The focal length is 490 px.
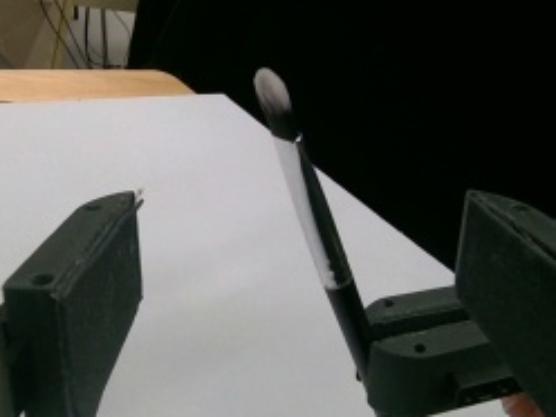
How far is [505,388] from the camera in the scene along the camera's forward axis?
133 millimetres

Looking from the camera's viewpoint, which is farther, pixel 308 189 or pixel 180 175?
pixel 180 175

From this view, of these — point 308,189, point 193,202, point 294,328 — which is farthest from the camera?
point 193,202

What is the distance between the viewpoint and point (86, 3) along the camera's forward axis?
1.533 meters

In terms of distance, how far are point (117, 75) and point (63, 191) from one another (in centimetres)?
27.9

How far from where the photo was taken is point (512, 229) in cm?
8.3

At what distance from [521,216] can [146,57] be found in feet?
5.035

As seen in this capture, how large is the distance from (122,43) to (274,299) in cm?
182.7

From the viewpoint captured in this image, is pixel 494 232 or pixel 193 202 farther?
pixel 193 202

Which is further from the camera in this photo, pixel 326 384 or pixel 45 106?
pixel 45 106

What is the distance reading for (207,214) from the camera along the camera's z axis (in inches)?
15.14

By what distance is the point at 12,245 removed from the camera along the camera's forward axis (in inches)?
10.98

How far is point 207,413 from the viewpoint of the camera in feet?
0.815

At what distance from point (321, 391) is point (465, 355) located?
181mm

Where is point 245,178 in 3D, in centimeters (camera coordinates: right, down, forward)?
(-3.1, -2.8, 45.4)

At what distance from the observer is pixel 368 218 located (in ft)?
1.617

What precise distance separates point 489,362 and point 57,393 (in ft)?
0.343

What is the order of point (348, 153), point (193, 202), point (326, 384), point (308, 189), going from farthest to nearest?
point (348, 153), point (193, 202), point (326, 384), point (308, 189)

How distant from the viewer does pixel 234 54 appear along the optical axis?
1476 millimetres

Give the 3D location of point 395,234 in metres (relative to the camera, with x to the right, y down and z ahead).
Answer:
(0.115, 0.025, 0.490)

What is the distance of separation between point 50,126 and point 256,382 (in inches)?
10.58

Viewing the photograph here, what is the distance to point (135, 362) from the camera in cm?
25.4

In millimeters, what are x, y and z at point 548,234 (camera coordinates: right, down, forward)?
(42, 4, 79)
